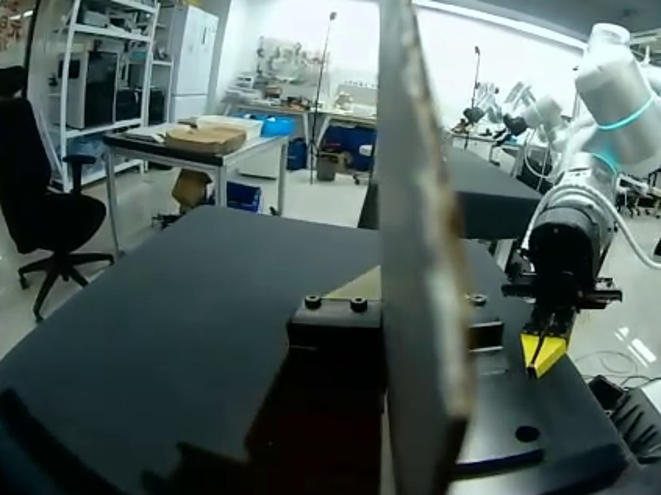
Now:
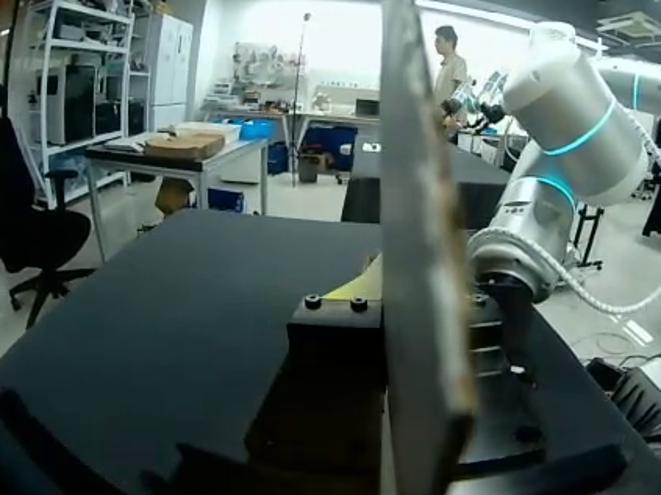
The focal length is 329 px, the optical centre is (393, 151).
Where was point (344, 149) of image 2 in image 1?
[364, 149]
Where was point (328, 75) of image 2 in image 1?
[351, 75]
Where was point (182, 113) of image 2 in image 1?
[203, 104]
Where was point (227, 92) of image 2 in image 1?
[249, 86]
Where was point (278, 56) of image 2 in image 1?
[302, 53]
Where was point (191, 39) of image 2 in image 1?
[215, 32]
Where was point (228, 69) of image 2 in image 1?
[252, 63]
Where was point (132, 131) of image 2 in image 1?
[152, 120]
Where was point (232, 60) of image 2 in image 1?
[255, 54]
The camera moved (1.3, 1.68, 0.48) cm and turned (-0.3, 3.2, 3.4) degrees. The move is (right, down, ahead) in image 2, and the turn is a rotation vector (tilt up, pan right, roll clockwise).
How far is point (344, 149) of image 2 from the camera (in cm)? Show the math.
Match in image 1: (364, 149)
Lens distortion: small
Corrected for the turn = (364, 149) rotated by (0.3, -3.2, -3.4) degrees = (345, 150)
Parallax in x = 345 - 344 = 1 px, too small to triangulate
Depth by eye ≈ 415.8 cm
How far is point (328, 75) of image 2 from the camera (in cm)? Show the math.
Match in image 1: (351, 75)
Lens distortion: small
Corrected for the turn = (351, 75) rotated by (0.3, -3.2, -3.4) degrees = (328, 76)
Parallax in y = 76 - 75 = 1 px, too small to triangulate
Depth by eye ≈ 476.2 cm
